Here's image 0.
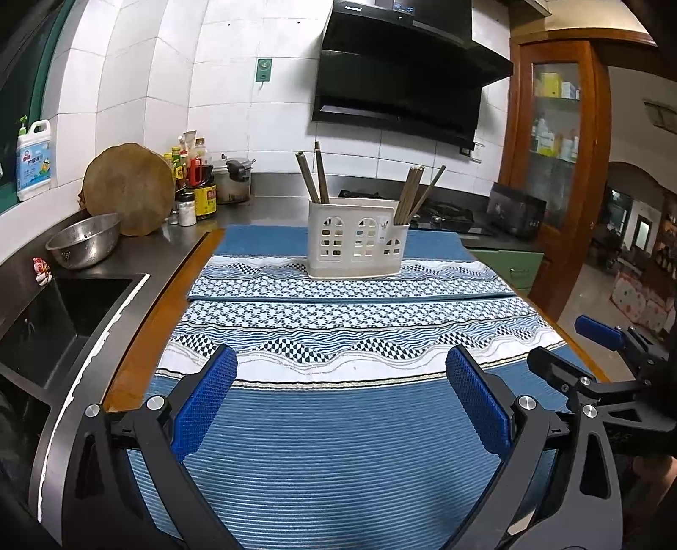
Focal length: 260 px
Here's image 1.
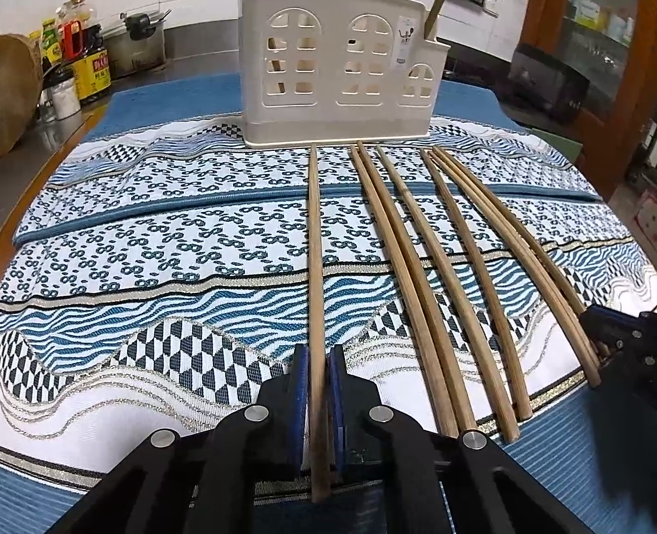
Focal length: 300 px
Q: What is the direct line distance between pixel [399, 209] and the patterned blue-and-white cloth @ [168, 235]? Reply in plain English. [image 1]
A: ~152 mm
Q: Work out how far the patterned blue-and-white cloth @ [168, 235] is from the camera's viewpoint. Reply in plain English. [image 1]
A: 166 mm or so.
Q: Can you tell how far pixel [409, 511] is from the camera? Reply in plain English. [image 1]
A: Approximately 43 mm.
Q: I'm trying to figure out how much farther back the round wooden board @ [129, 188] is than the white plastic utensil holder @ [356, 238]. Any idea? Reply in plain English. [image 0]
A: That's about 106 mm.
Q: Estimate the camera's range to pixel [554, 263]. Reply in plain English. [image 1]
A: Pixel [554, 263] sits about 178 mm away.
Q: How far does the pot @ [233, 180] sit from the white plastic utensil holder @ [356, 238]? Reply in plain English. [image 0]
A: Looks like 726 mm.
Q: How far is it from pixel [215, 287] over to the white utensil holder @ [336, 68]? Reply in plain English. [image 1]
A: About 190 mm, straight-line.
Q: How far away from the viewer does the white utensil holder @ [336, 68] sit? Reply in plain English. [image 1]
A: That's 205 mm.
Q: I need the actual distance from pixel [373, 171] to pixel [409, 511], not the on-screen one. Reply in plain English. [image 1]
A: Just about 212 mm.
